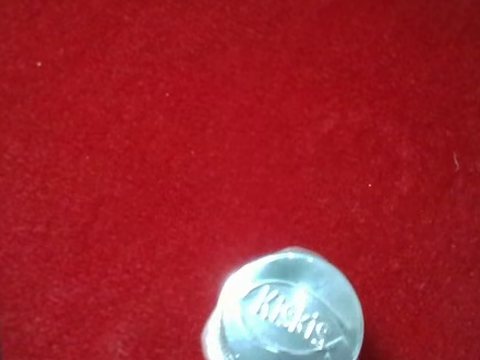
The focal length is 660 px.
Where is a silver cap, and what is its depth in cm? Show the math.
Position in the image: (291, 326)
Edge pixels: (222, 349), (359, 304)
Size in pixels = sqrt((359 - 222)^2 + (349 - 304)^2) = 144 px
True size ≈ 3.0 cm
Depth = focal length * true size / size in pixels = 660 * 3.0 / 144 = 13.8 cm
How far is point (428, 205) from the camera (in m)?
0.229
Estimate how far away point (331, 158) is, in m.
0.235
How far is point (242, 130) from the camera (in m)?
0.239
